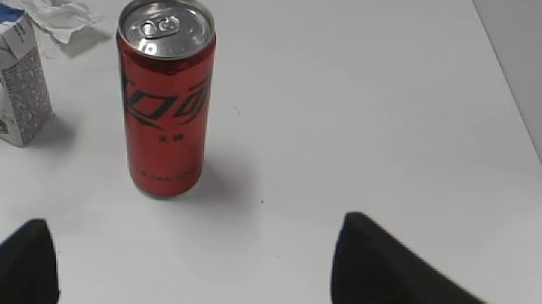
Horizontally speaking, is the can at (x=166, y=36) right of the tool tip? (yes/no)

no

If the end effector travels 10 centimetres straight along where it's pointed, does it stop short of the can at (x=166, y=36)? (yes/no)

yes

